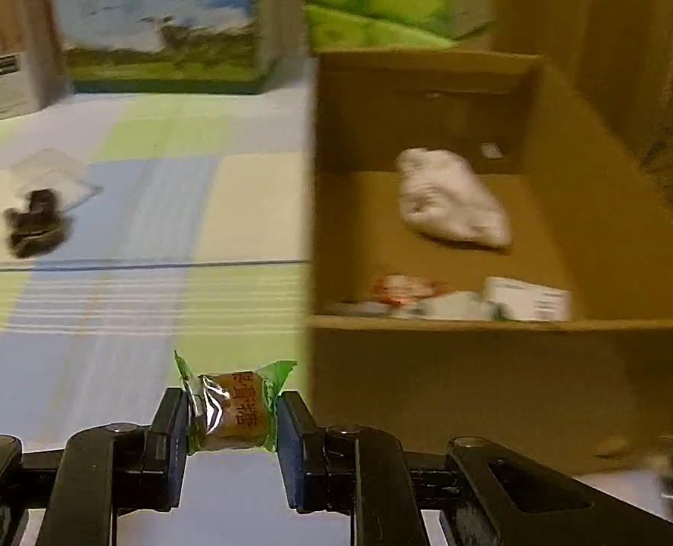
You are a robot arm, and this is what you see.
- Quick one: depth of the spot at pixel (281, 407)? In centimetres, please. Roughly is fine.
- 13 cm
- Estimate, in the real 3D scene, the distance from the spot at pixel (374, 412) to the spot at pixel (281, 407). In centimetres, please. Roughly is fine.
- 14 cm
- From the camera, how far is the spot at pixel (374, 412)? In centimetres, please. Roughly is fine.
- 26 cm
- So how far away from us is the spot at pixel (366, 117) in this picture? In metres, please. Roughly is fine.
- 0.51 m
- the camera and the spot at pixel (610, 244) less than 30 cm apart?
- no
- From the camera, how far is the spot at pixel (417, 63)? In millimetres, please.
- 475 mm
